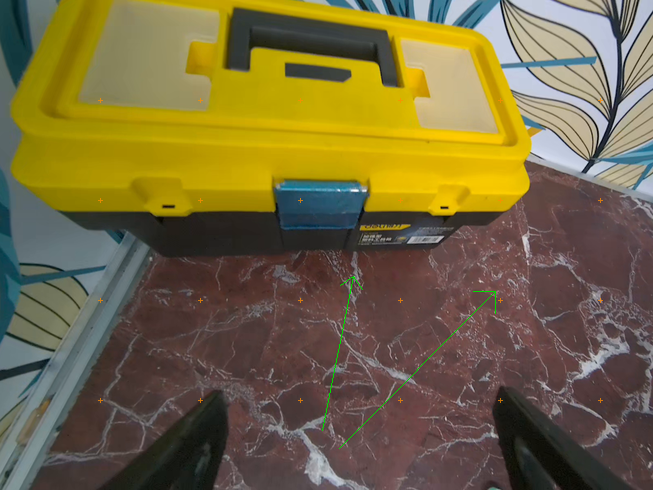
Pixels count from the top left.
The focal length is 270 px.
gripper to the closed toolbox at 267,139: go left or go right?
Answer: left
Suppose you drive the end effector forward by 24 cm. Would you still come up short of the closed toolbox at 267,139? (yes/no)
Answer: no
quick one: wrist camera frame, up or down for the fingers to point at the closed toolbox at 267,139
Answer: up
